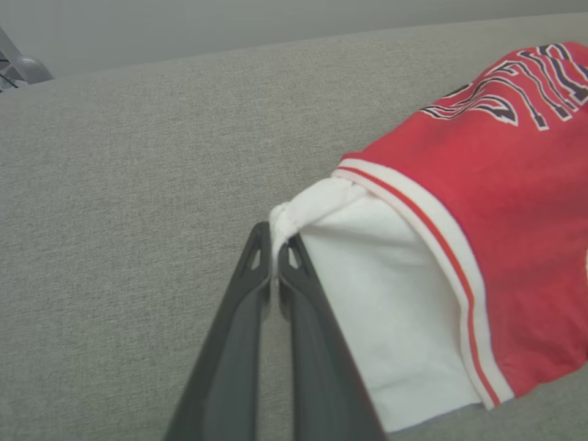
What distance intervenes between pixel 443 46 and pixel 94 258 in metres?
0.336

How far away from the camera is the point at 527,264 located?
161mm

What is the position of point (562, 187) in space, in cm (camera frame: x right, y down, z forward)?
(14.3, -1.8, 16.8)

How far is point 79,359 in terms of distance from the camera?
14.7cm

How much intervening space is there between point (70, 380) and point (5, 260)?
89mm

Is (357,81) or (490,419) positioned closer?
(490,419)

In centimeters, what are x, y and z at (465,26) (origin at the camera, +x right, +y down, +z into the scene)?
(17.2, -19.5, 30.3)

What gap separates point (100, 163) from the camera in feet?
0.652

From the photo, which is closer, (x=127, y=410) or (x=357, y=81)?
(x=127, y=410)

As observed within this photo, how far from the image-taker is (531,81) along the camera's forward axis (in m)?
0.203

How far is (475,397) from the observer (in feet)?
0.522

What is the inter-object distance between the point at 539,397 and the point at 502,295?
0.193ft

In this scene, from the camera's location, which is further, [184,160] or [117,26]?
[117,26]

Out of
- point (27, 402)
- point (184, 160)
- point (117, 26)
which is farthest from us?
point (117, 26)

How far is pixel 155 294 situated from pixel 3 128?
0.678 feet

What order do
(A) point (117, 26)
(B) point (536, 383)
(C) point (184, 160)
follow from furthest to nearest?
1. (A) point (117, 26)
2. (C) point (184, 160)
3. (B) point (536, 383)

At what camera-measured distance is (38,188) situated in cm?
18.8

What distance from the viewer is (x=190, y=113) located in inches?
8.86

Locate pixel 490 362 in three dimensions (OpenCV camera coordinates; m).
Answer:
(0.098, 0.071, 0.158)

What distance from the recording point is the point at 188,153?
0.206 metres

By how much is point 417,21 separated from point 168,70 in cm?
43.7

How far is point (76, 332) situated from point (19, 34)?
49.8 cm

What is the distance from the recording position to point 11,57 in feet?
1.314
